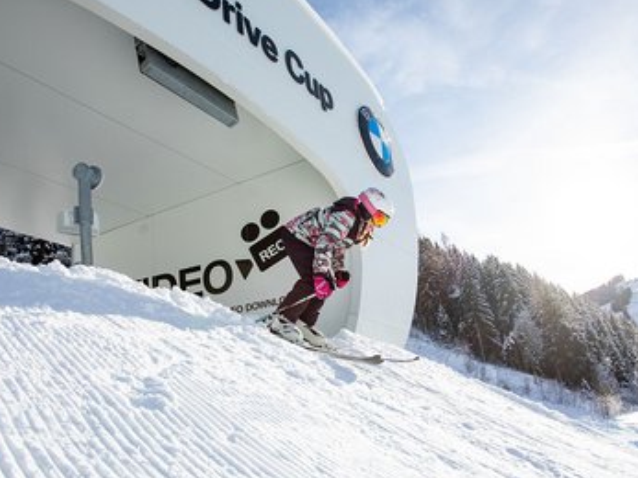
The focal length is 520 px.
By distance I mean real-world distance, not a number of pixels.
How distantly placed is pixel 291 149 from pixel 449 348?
31.1 metres

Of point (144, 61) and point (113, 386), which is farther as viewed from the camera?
point (144, 61)

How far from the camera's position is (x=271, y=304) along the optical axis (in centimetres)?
785

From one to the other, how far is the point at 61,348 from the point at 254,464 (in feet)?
3.69

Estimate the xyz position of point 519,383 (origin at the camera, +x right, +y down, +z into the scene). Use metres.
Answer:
(12.72, 9.22, 32.09)

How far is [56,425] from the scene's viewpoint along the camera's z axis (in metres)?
1.65

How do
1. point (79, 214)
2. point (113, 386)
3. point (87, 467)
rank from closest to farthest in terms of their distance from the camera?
1. point (87, 467)
2. point (113, 386)
3. point (79, 214)

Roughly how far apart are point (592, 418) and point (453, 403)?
27.0m

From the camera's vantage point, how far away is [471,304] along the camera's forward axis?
37563 mm

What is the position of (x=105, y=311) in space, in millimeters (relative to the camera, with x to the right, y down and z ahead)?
(-1325, 459, 3182)

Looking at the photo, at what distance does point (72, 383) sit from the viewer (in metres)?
2.02

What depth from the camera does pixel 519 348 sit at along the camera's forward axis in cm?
3641

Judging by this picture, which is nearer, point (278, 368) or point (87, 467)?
point (87, 467)

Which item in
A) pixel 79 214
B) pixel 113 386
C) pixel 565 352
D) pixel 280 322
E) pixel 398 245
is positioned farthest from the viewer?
pixel 565 352

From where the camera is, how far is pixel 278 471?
5.97 ft

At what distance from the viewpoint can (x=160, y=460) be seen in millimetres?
1647

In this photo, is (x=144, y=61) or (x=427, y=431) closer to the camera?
(x=427, y=431)

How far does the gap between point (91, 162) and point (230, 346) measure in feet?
19.6

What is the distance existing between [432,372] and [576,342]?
36.1 metres

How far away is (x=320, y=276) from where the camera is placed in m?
5.18

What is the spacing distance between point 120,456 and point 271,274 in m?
6.38

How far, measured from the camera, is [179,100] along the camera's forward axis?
23.5ft

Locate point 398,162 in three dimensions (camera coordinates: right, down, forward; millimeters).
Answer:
(1358, -1276, 9071)
